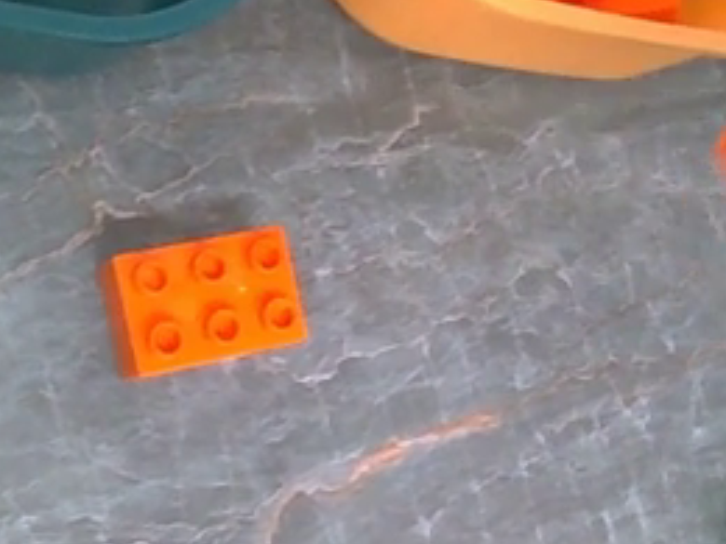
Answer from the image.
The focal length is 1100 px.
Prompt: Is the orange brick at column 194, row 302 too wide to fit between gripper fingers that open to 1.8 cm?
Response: yes

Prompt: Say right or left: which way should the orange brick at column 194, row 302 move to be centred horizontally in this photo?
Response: right

